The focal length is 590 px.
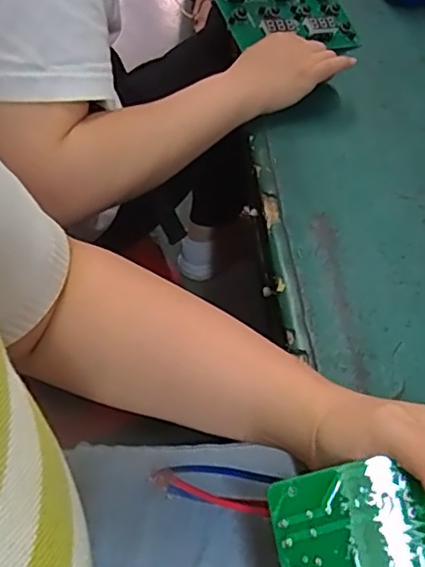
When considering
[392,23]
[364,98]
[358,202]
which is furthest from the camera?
[392,23]

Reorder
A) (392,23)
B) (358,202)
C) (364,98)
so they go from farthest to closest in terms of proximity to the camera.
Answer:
1. (392,23)
2. (364,98)
3. (358,202)

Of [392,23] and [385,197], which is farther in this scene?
[392,23]

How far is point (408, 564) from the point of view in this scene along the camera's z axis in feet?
0.92

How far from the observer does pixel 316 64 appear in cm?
56.2

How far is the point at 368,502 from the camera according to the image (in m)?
0.28

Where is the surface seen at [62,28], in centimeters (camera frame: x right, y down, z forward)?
(-11.4, -19.6, 44.2)

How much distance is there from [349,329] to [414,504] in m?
0.16

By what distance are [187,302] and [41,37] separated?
23.1 cm

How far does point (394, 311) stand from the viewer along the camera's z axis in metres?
0.43

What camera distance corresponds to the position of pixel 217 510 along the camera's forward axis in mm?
432

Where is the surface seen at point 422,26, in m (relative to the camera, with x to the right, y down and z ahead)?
(0.266, -0.325, 0.682)

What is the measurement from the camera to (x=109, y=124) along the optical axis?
1.595 feet

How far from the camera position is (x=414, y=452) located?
0.27 metres

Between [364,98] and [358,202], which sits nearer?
[358,202]

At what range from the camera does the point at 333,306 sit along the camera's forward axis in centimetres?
44.0

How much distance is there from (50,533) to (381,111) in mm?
495

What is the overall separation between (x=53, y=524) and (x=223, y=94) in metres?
0.40

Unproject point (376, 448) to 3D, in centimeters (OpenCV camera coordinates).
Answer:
(7.8, 7.5, 28.3)

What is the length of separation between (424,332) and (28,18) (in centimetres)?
36.8

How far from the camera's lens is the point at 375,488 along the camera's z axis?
286 mm

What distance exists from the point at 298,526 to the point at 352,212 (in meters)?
0.28
